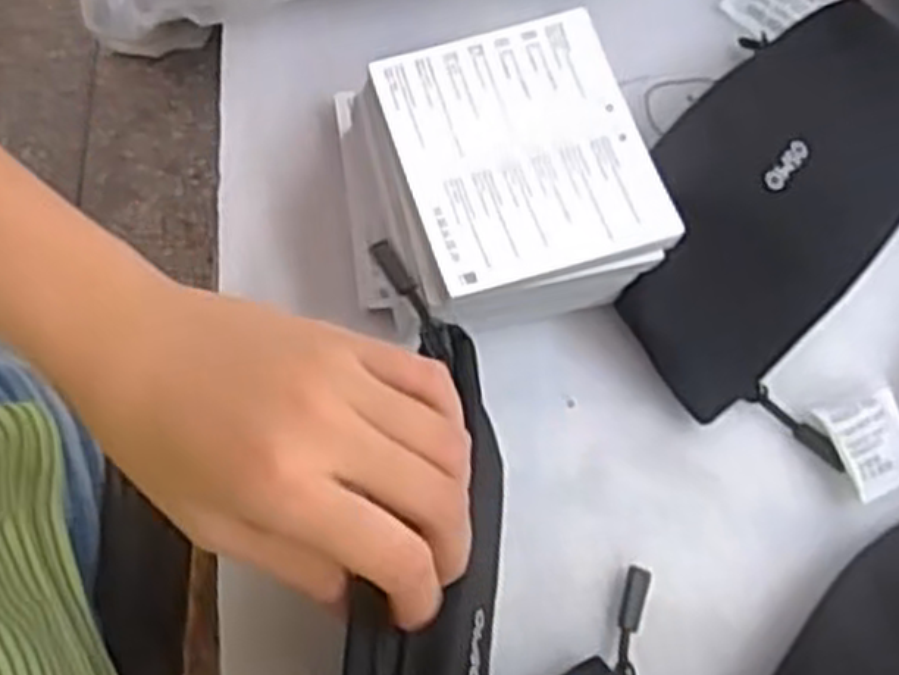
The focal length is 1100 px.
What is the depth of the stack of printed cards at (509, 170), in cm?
44.3
